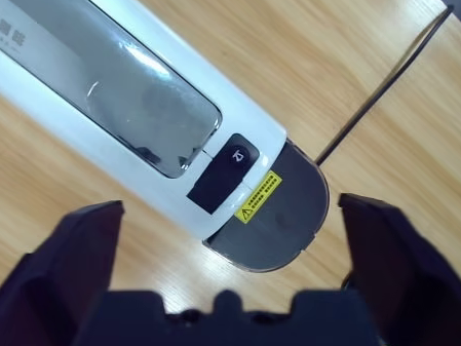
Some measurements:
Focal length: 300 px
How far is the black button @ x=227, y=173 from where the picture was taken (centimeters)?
17.8 centimeters.
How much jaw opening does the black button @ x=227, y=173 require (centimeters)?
2.0 centimeters.
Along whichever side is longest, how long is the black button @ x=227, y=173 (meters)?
0.048 meters.
